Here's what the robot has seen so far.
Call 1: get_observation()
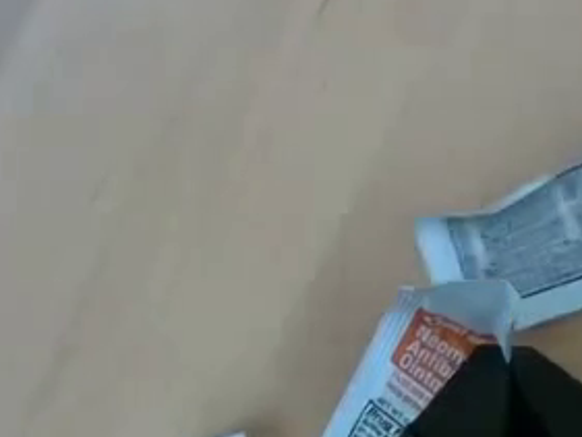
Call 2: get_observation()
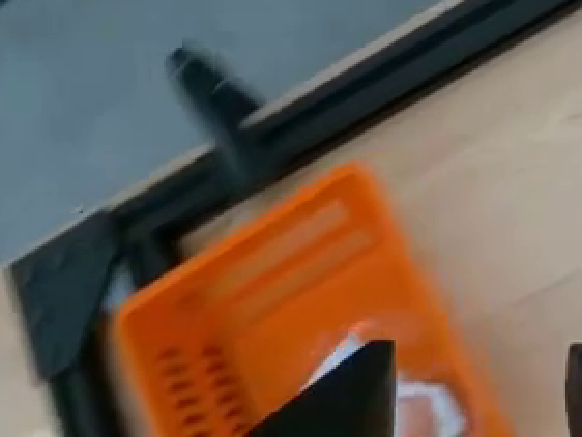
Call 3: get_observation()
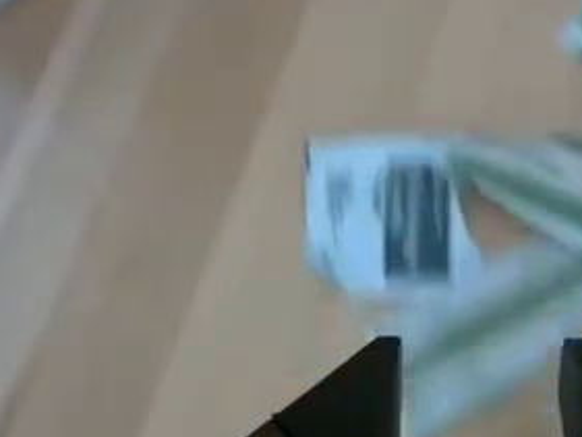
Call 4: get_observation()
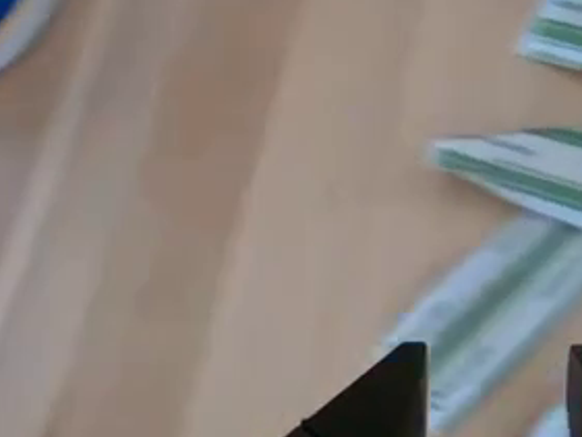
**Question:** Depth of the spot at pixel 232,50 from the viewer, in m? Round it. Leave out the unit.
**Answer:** 0.27

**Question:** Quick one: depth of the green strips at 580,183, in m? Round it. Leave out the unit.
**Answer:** 0.20

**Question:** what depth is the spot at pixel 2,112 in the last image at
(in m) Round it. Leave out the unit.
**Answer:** 0.30

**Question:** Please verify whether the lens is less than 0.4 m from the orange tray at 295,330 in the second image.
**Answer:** Yes.

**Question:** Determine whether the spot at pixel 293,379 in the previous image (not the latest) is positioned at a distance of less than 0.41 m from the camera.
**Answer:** Yes.

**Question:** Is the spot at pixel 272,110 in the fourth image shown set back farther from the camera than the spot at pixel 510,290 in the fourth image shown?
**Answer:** Yes.

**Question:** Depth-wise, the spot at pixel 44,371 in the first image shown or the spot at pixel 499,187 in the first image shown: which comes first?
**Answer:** spot at pixel 499,187 in the first image shown

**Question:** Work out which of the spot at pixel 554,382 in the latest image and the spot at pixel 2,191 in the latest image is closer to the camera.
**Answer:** spot at pixel 554,382 in the latest image

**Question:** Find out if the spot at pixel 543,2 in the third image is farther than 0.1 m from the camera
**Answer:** Yes.

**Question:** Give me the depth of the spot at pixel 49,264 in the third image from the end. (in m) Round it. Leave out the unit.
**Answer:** 0.33

